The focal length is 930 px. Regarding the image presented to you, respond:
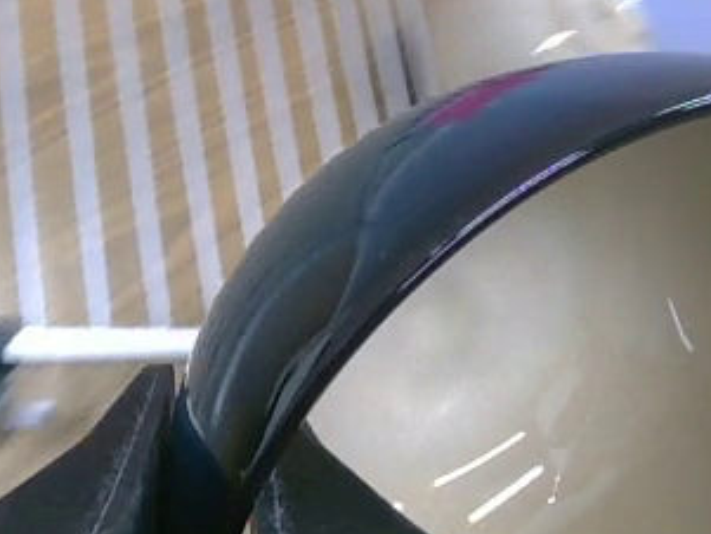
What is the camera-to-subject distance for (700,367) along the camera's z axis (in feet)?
0.57

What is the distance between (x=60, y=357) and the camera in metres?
0.27

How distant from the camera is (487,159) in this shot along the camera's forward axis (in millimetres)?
100

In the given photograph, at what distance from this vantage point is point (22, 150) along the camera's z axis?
358mm

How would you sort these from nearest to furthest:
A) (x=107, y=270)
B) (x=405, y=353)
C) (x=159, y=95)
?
(x=405, y=353)
(x=107, y=270)
(x=159, y=95)

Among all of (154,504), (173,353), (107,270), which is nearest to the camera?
(154,504)

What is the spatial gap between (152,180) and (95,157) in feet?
0.09

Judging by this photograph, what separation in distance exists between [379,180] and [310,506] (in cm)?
3.8

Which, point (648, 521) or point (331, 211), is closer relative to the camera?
point (331, 211)

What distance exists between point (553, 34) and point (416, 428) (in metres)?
0.31

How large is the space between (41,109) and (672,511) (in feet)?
0.95

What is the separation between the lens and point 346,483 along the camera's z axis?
0.311 ft

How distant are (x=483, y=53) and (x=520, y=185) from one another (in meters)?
0.36

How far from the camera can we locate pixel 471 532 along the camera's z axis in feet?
0.56

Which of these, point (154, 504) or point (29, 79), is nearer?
point (154, 504)

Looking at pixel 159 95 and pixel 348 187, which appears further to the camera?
pixel 159 95

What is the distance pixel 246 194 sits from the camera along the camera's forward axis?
0.42 m

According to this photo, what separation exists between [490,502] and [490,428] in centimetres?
1.3

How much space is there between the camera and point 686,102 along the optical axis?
0.09 meters

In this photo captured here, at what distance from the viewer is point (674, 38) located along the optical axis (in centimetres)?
72.2

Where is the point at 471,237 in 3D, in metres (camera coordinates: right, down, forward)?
(0.011, -0.003, 0.090)

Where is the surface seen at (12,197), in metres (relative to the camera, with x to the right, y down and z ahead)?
(-0.134, -0.027, 0.349)

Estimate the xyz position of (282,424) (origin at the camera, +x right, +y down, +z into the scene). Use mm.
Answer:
(-7, 16, 91)
